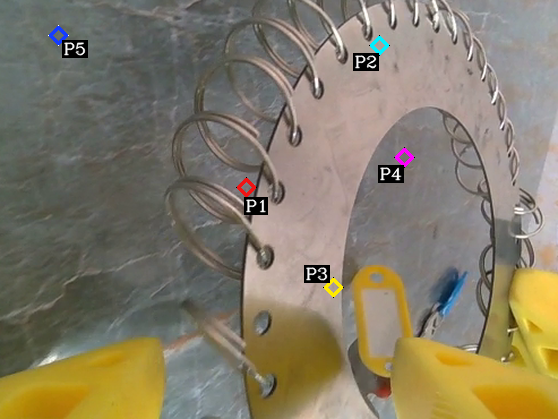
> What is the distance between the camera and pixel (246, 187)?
5.1 inches
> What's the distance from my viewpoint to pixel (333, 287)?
3.7 inches
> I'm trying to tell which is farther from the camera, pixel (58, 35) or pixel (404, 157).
Pixel (404, 157)
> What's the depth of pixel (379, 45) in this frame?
3.9 inches
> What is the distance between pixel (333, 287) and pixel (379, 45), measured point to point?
2.1 inches
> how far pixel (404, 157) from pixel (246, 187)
4.4 inches
